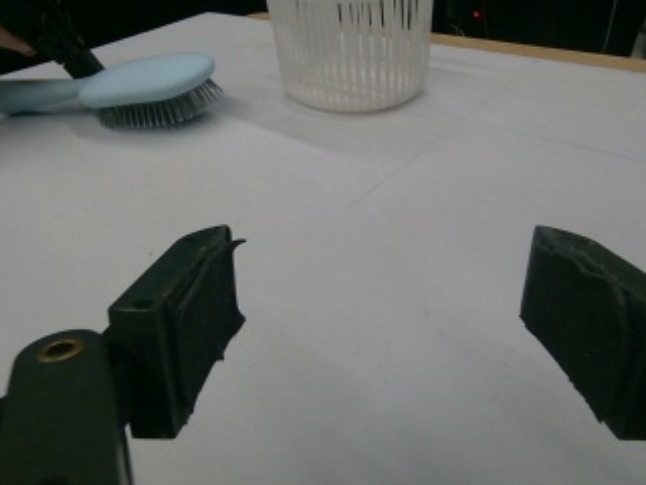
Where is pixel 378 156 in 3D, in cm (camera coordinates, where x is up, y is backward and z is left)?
(5.7, -28.8, -3.7)

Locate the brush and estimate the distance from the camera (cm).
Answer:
(144, 79), 34.4 cm

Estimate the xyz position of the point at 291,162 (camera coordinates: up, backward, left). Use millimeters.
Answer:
(53, -294, 20)

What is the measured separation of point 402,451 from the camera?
141 mm

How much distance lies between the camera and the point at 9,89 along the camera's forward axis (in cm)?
39.8

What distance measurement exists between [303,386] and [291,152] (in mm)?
184

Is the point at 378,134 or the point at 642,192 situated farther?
the point at 378,134

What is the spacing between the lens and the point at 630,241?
0.202 metres

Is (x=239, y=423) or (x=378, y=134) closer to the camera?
(x=239, y=423)

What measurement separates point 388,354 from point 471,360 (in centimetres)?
3.1

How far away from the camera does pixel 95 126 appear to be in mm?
376

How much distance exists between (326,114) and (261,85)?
0.318 feet

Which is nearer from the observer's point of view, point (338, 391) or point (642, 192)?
point (338, 391)

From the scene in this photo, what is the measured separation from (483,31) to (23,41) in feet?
5.666

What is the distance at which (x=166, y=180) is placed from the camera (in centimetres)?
29.2

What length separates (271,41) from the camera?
0.522m

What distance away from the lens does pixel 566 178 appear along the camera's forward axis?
247mm

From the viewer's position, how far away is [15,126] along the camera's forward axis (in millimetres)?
393
